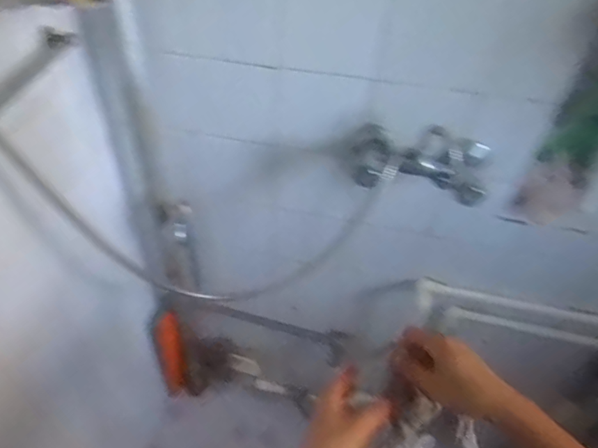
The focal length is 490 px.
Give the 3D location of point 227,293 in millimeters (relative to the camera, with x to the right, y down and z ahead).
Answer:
(-170, 163, 1128)

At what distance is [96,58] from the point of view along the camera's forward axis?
727 mm

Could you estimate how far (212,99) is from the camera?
807 mm

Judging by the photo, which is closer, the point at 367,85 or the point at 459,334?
the point at 367,85

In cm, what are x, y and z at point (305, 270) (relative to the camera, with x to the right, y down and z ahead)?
(1.0, 10.4, 107.7)

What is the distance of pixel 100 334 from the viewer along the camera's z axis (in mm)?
996

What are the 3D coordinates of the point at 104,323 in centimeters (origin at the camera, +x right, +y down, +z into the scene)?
(-41.2, 21.0, 98.8)

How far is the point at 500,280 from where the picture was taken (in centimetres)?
98.1

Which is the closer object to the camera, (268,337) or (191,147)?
(191,147)

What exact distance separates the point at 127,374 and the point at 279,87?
0.797 meters

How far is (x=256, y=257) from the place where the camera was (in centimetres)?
107.4

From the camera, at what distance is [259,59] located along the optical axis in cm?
81.7

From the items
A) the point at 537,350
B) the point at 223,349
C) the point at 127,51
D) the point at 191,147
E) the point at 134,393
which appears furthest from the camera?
the point at 223,349

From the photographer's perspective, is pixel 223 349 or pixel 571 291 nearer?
pixel 571 291

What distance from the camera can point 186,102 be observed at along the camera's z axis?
2.686ft

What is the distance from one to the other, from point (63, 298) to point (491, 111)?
2.545ft

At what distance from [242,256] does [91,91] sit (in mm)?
473

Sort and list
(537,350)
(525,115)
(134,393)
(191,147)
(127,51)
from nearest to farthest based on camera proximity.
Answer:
(127,51), (525,115), (191,147), (537,350), (134,393)

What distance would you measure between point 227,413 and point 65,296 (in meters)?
0.696

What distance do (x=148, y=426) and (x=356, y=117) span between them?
957mm

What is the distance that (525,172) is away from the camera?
830mm

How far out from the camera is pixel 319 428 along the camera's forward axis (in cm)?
47.9

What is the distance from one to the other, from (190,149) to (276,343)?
639 millimetres
